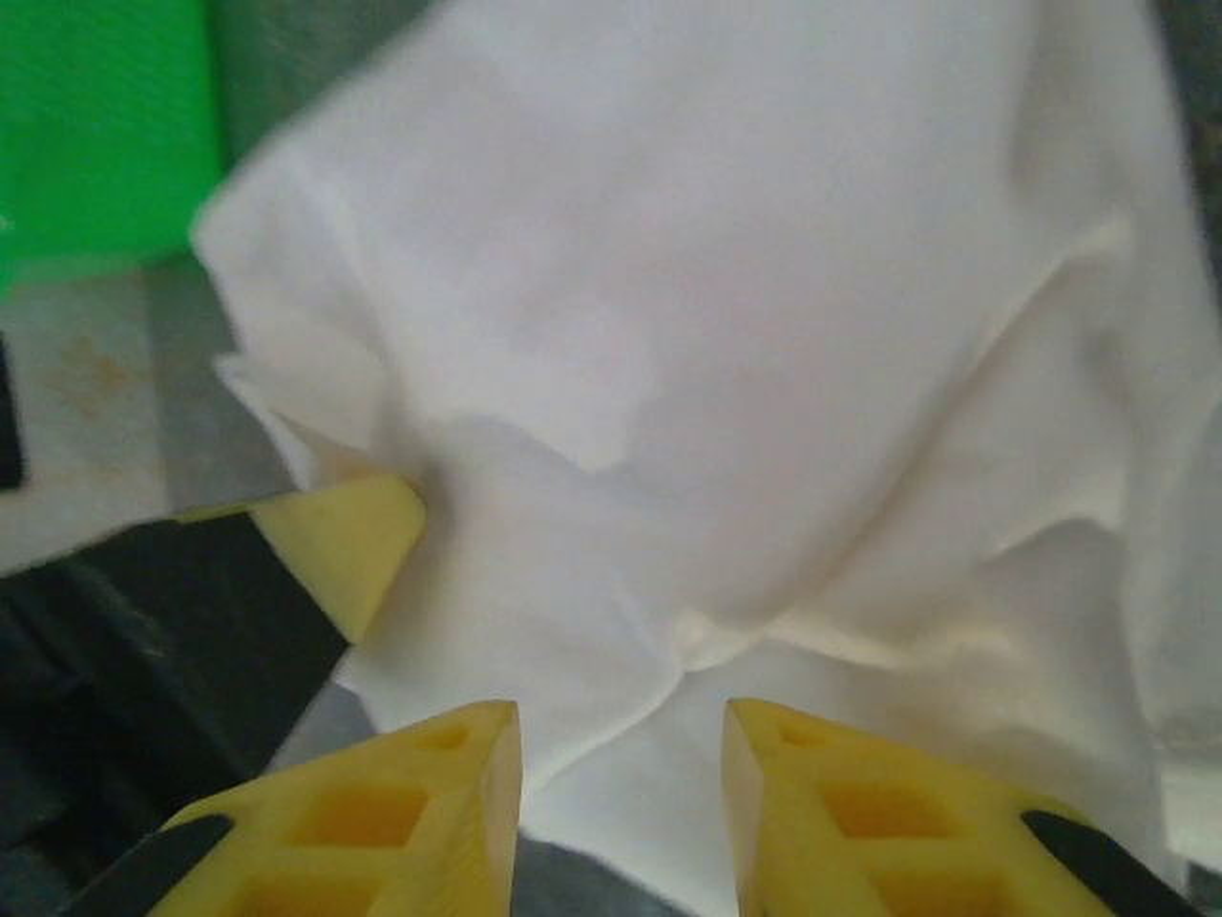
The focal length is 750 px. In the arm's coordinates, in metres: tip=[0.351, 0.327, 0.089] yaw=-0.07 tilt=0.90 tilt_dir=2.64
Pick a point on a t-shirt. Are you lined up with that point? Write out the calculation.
T-shirt: pixel (764, 325)
Spot straight below the gripper: (876, 621)
Error right in the image ≈ -0.021 m
Error up in the image ≈ 0.053 m
Image right, in the arm's axes = (cos(yaw), sin(yaw)) = (cos(-0.07), sin(-0.07)) = (0.998, -0.070)
Image up, in the arm's axes = (-sin(yaw), cos(yaw)) = (0.070, 0.998)
Move = error right · image right + error up · image up = -0.021 · (0.998, -0.070) + 0.053 · (0.070, 0.998) = (-0.017, 0.054) m
Goal = tip + move = (0.351, 0.327) + (-0.017, 0.054) = (0.334, 0.381) m
Distance to move = √((-0.017)² + 0.054²) = 0.057 m
Lined up (within 0.02 m)? 0.057 ≥ 0.02, so no
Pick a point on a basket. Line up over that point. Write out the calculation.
Basket: pixel (96, 115)
Spot straight below the gripper: (876, 621)
Error right in the image ≈ -0.311 m
Error up in the image ≈ 0.147 m
Image right, in the arm's axes = (cos(yaw), sin(yaw)) = (cos(-0.07), sin(-0.07)) = (0.998, -0.070)
Image up, in the arm's axes = (-sin(yaw), cos(yaw)) = (0.070, 0.998)
Move = error right · image right + error up · image up = -0.311 · (0.998, -0.070) + 0.147 · (0.070, 0.998) = (-0.300, 0.168) m
Goal = tip + move = (0.351, 0.327) + (-0.300, 0.168) = (0.051, 0.495) m
Distance to move = √((-0.300)² + 0.168²) = 0.344 m
Already lined up (within 0.02 m)? 0.344 ≥ 0.02, so no
